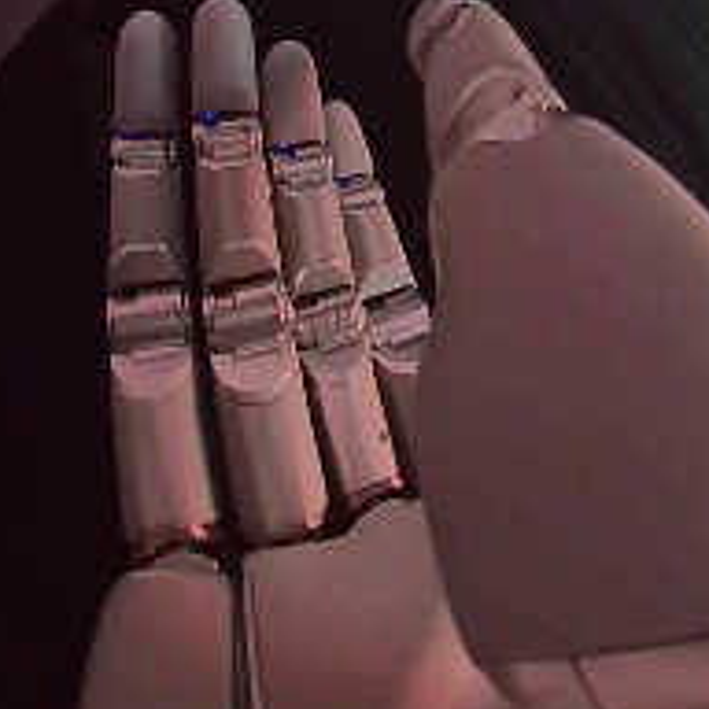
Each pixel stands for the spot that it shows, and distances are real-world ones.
The Euclidean distance from the spot at <651, 116> to the spot at <603, 53> measures 7 inches.
The Euclidean distance from the spot at <581, 90> to the spot at <614, 105> measures 4 inches.
The Euclidean distance from the spot at <636, 101> to the spot at <592, 5> measures 8 inches.
The spot at <651, 116> sits 36 inches from the camera.
The spot at <636, 35> is at a depth of 38 inches.
The spot at <603, 53> has a depth from the camera of 34 inches.
The range from the camera to the spot at <614, 105> is 34 inches.
